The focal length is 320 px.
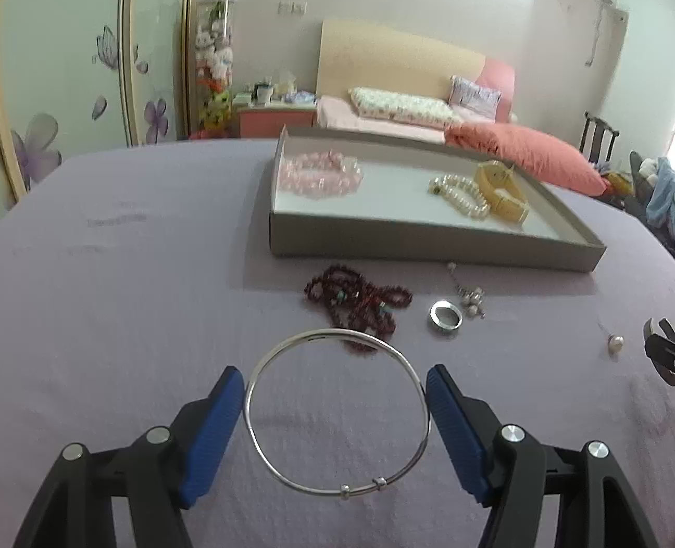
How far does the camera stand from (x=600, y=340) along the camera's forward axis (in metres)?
0.193

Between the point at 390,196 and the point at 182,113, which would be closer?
the point at 390,196

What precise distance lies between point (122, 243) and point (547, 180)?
1.426 meters

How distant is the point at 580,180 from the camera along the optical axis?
1.094m

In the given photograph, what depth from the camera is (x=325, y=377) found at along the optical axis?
15.3 cm

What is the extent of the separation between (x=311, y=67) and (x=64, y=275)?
83.78 inches

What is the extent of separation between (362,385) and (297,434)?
42 millimetres

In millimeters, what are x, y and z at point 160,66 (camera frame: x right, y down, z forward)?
(-949, -1138, 1263)

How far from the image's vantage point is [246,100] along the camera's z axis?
5.535ft

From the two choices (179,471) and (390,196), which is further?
(390,196)

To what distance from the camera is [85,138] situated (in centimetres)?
79.6

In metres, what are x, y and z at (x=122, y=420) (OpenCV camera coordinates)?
(-0.103, 0.069, 0.116)

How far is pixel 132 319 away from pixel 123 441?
76 millimetres

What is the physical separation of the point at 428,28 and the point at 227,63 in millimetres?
1351

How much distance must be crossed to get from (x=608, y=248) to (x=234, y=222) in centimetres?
46.7

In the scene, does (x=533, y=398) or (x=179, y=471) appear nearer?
(x=179, y=471)

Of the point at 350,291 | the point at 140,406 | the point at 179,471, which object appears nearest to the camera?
the point at 179,471

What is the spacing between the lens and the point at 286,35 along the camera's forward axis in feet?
5.346

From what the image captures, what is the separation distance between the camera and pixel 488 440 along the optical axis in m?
0.070

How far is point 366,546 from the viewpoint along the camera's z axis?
0.304 feet

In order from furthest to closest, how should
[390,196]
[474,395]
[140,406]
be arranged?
[390,196] > [474,395] > [140,406]

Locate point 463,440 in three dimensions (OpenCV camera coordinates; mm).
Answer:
(36, 46, 77)

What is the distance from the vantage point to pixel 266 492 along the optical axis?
0.349 ft
